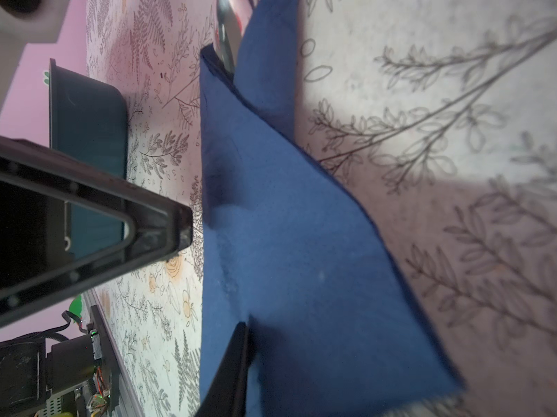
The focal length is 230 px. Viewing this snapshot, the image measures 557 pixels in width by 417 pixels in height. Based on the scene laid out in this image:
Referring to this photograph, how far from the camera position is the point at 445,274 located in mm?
61

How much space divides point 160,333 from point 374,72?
23.0 centimetres

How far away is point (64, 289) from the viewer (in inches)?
2.57

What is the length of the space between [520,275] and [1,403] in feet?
1.604

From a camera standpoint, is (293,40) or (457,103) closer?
(457,103)

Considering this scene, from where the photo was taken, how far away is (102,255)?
0.068 m

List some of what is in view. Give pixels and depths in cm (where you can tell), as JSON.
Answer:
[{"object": "teal tray", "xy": [90, 119], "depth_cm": 22.3}, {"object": "napkin", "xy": [292, 253]}]

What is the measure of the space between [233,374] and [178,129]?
0.151 metres

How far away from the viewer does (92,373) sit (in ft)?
1.126

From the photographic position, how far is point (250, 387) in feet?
0.283

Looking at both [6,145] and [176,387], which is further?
[176,387]

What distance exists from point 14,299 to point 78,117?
0.224 m

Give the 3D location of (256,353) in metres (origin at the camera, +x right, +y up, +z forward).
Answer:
(-0.008, -0.050, 0.088)

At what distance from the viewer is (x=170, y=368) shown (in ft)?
0.606

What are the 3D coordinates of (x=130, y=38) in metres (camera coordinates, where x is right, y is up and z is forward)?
(-0.165, 0.176, 0.244)

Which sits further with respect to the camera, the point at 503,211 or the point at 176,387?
the point at 176,387

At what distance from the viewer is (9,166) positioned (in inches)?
2.38

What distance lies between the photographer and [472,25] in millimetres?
56
